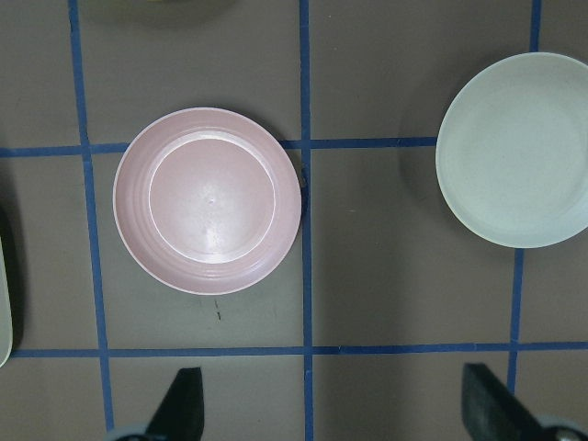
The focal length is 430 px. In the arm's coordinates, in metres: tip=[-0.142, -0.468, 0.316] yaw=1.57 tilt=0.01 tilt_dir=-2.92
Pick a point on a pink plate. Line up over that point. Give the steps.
Pink plate: pixel (208, 200)
Spot straight below the gripper: (310, 243)
Error right in the image: about -0.113 m
Error up in the image: about 0.051 m
Image right, in the arm's axes = (cos(yaw), sin(yaw)) = (cos(1.57), sin(1.57)) = (0.001, 1.000)
Image up, in the arm's axes = (-sin(yaw), cos(yaw)) = (-1.000, 0.001)
Move = error right * image right + error up * image up = -0.113 * (0.001, 1.000) + 0.051 * (-1.000, 0.001) = (-0.051, -0.113) m
Target = tip + move = (-0.142, -0.468) + (-0.051, -0.113) = (-0.193, -0.581) m
Length of the move = sqrt((-0.051)^2 + (-0.113)^2) = 0.124 m
Lined up to begin with (within 0.02 m)? 0.124 >= 0.02, so no
